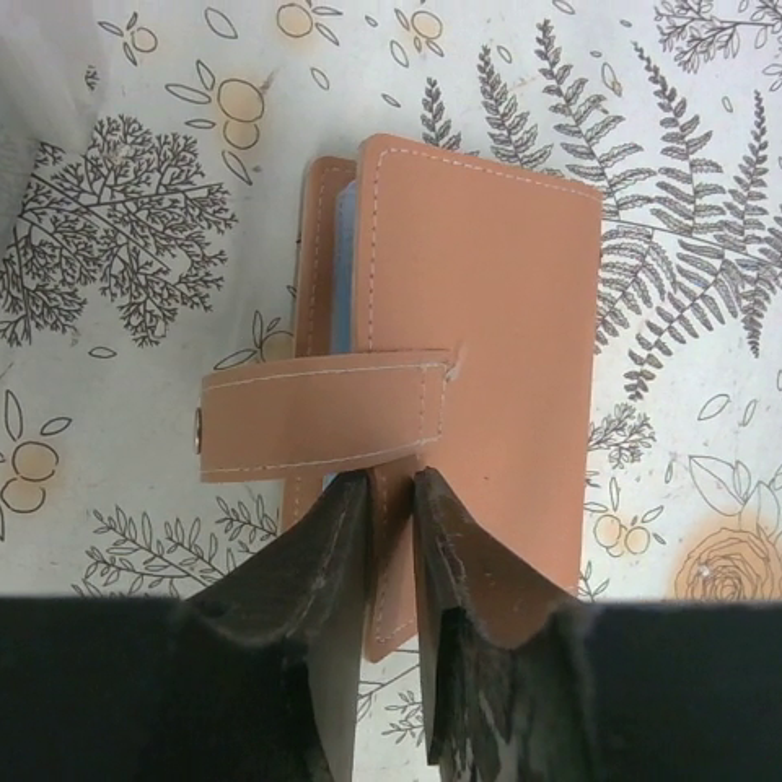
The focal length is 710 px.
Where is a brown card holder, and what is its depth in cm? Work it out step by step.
Location: (456, 390)
Opposite edges: (379, 657), (412, 142)
Apparent size = √((412 - 379)² + (657 - 142)²) = 516 px
Real size ≈ 10.2 cm
Depth = focal length · real size / apparent size = 710 · 10.2 / 516 = 14.0 cm
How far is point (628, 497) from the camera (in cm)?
20.2
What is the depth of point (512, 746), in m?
0.049
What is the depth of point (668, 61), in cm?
19.9
